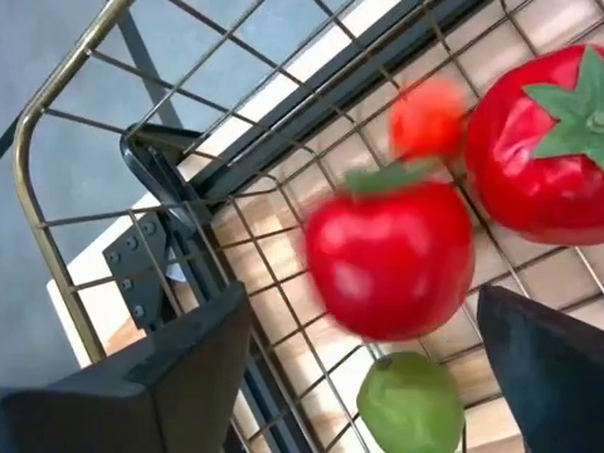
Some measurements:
Q: how much do i slide the jaws over and up or down so they're lined up on the large tomato
Write numbers in words.
A: Right by six centimetres, up by four centimetres
Q: Relative to the gripper, is the red apple on the left?
A: No
Q: After going 2.1 centimetres forward, am I still short of the red apple?
A: Yes
